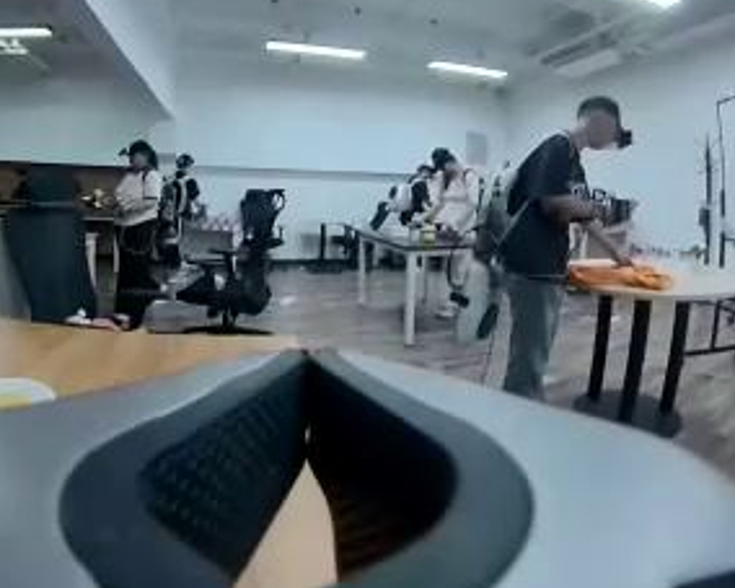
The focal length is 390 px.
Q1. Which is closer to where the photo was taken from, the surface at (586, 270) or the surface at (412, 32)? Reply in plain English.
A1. The surface at (586, 270) is nearer the lens.

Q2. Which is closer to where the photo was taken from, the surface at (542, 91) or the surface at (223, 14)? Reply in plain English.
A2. The surface at (223, 14) is nearer the lens.

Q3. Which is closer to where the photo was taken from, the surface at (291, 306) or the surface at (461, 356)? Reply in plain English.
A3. The surface at (461, 356) is nearer the lens.

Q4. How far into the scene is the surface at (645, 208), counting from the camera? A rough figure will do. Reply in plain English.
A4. Close to 446 centimetres.

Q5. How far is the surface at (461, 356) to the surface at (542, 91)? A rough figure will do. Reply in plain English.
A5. Roughly 469 centimetres.

